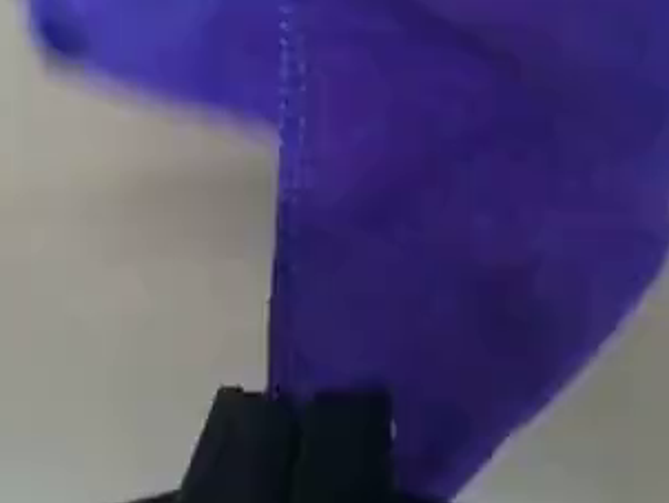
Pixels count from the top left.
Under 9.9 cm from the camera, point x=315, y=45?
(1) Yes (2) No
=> (2) No
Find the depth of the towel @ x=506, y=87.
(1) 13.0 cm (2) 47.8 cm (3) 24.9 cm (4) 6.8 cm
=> (3) 24.9 cm
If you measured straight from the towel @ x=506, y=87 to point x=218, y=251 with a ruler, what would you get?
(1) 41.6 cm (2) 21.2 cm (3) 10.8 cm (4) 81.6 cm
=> (3) 10.8 cm
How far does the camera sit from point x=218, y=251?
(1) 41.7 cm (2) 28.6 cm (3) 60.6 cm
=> (2) 28.6 cm
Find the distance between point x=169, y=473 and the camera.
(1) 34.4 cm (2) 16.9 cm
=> (1) 34.4 cm
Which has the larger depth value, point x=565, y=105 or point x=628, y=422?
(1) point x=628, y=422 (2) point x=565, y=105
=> (1) point x=628, y=422
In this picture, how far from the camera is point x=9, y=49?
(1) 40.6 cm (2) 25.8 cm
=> (2) 25.8 cm
